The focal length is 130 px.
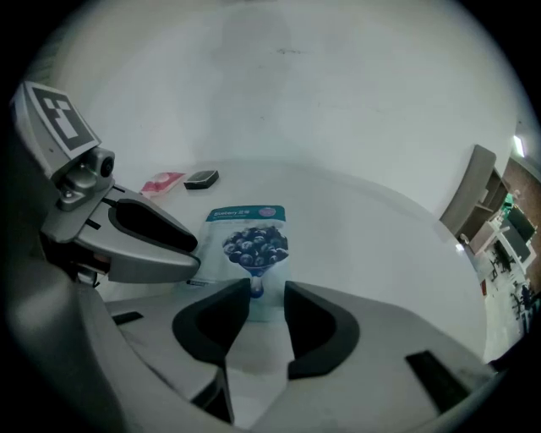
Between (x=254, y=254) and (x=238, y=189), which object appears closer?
(x=254, y=254)

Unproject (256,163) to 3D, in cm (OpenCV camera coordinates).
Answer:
(-3.8, -15.4, 35.5)

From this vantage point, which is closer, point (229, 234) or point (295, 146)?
point (229, 234)

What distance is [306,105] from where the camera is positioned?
0.27m

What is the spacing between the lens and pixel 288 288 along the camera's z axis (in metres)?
0.09

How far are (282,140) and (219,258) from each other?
348mm

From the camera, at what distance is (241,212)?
183 mm

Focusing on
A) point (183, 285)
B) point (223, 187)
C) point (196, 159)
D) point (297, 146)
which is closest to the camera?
point (183, 285)

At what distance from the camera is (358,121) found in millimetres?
260

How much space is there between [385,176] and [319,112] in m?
0.30

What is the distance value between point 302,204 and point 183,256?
0.17 m

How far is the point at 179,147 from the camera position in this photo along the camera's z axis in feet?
1.23

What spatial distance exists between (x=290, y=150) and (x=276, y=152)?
0.136 ft

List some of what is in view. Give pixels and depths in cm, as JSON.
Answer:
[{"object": "packet", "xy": [249, 241], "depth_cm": 14.5}]

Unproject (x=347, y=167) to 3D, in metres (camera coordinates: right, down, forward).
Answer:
(0.243, -0.152, 0.348)

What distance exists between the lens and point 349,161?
0.34m

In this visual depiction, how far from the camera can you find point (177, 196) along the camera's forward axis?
0.810 feet

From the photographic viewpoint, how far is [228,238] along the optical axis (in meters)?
0.15
